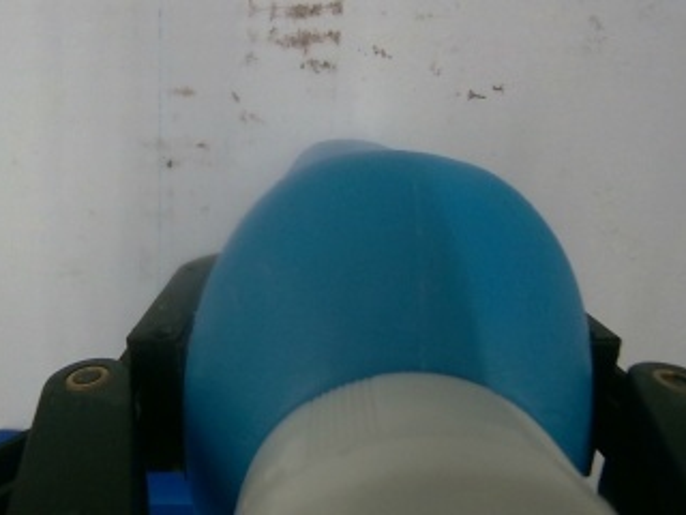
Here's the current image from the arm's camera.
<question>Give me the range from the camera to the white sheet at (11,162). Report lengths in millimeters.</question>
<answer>approximately 201 mm</answer>
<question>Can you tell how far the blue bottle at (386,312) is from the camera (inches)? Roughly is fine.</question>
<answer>approximately 3 in</answer>
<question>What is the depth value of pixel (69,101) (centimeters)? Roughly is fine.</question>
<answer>approximately 20 cm</answer>
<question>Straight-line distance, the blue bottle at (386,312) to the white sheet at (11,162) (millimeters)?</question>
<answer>approximately 213 mm</answer>
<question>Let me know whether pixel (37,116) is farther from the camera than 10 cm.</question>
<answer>yes</answer>
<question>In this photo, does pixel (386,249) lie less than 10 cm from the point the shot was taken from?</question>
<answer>yes</answer>
